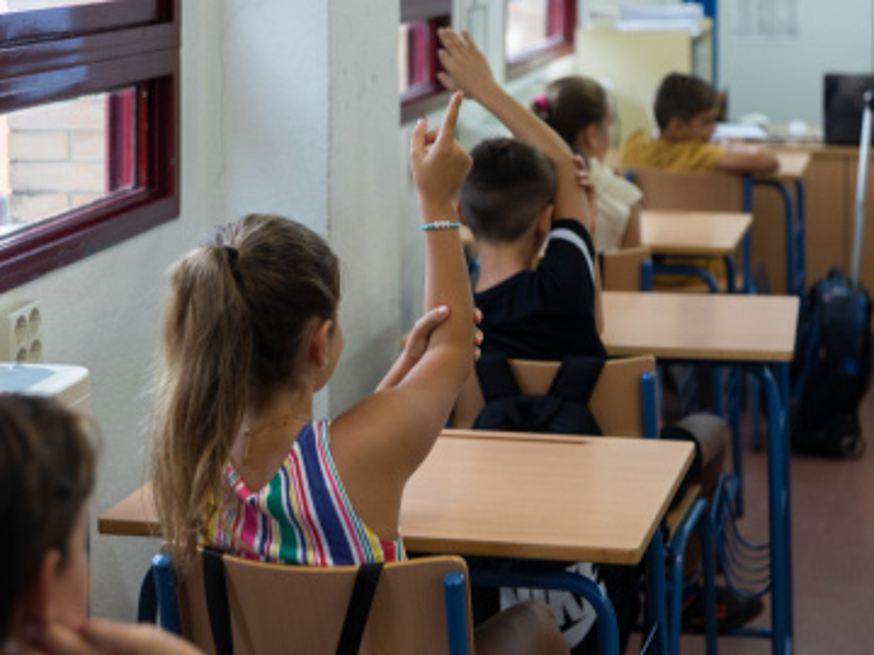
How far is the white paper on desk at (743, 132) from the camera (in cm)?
677.9
